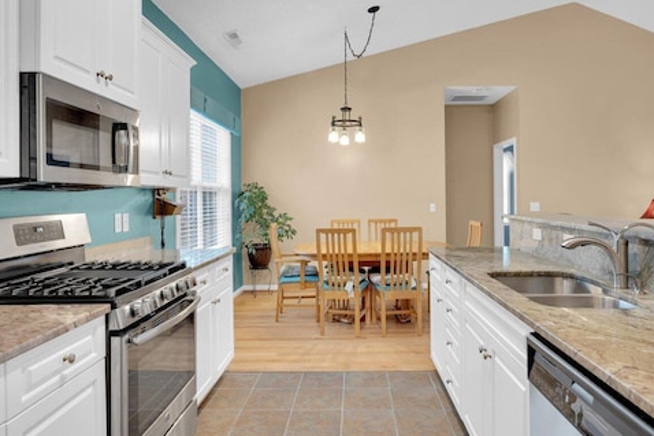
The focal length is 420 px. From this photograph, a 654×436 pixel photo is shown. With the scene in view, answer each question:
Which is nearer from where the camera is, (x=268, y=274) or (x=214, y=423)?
(x=214, y=423)

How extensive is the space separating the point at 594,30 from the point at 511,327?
558 centimetres

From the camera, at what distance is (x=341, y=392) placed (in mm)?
2757

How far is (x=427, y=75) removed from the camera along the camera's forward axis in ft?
18.0

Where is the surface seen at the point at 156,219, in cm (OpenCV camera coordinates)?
(-128, 0, 322)

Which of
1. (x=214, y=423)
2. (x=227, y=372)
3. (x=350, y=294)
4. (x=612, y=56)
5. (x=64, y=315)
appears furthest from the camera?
(x=612, y=56)

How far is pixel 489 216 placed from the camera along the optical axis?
6199mm

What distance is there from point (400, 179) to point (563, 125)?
228 cm

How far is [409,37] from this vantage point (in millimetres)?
5119

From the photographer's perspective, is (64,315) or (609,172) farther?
(609,172)

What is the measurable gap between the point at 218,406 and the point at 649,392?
93.6 inches

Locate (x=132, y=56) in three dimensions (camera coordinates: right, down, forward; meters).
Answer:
(-0.95, -0.79, 2.04)

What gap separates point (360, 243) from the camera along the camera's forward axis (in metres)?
4.35

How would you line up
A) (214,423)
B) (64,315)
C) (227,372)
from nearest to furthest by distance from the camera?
(64,315), (214,423), (227,372)

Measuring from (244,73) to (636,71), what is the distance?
512cm

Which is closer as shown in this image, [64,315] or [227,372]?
[64,315]

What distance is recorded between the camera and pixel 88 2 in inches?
67.5

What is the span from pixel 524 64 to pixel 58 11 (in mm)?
5422

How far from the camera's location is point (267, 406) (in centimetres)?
261

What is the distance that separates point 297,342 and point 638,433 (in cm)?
311

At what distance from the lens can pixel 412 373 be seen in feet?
9.87

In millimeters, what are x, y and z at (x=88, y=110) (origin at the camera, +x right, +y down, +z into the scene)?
(-977, -447, 1731)

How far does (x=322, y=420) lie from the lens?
244cm
